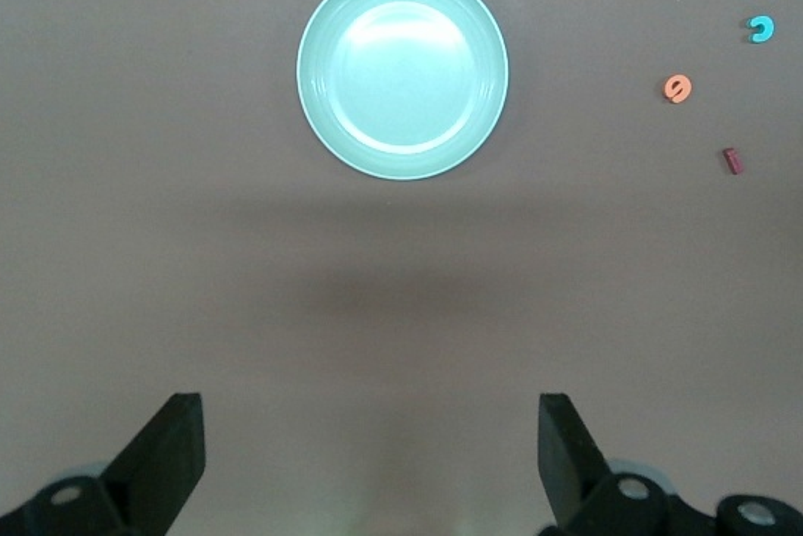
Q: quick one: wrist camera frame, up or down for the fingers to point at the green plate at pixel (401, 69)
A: up
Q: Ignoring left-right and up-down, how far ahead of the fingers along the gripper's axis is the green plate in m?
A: 0.396 metres
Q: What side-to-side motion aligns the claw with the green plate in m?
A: right 0.003 metres
